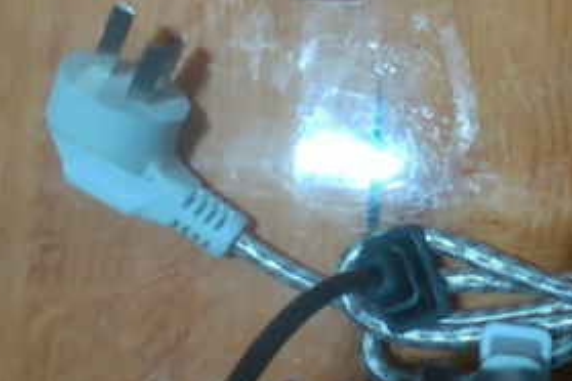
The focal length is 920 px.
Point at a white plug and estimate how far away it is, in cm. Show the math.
Pixel: (115, 111)
Opposite edges: (63, 170), (182, 125)
Apparent span = sqrt((182 - 63)^2 + (170 - 125)^2) = 127 px
Physical span: about 3.5 cm
Depth = focal length * physical span / apparent span = 920 * 3.5 / 127 = 25.4 cm
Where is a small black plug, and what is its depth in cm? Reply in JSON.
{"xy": [411, 302], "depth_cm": 23.2}
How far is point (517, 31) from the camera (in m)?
0.27
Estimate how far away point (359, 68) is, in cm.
27.7
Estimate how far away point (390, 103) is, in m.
0.28
